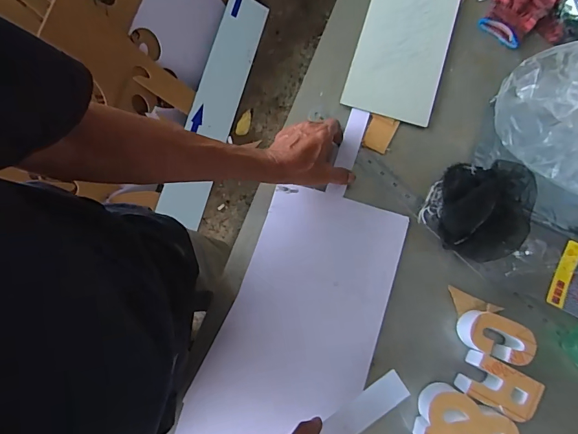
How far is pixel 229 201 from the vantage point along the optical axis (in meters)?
1.361

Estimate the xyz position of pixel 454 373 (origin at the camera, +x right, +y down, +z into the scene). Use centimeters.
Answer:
(22.8, 21.6, 53.3)

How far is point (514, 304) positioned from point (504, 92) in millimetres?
294

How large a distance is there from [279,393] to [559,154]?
510 mm

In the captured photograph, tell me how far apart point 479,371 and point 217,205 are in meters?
1.004

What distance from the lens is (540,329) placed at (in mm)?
540

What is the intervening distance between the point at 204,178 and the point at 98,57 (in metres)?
0.807

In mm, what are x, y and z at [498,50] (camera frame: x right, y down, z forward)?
(335, -267, 620)

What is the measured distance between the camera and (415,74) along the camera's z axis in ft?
1.994

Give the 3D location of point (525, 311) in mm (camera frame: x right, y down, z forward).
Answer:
(332, 133, 543)

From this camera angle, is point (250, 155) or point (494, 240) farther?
point (494, 240)

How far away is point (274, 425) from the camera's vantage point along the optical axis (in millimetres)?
524

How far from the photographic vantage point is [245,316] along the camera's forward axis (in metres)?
0.579

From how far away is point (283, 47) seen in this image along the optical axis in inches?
57.82

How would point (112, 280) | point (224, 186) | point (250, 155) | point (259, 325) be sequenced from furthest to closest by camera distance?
point (224, 186)
point (259, 325)
point (250, 155)
point (112, 280)

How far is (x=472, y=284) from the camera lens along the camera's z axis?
550 mm

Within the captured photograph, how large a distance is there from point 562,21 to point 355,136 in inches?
15.31

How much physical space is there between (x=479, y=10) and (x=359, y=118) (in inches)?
11.01

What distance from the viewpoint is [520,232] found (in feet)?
1.733

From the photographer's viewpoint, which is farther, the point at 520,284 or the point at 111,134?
the point at 520,284

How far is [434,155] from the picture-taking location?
0.590 meters

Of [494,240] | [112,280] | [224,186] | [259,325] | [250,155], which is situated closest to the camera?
[112,280]

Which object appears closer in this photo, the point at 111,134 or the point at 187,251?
the point at 111,134
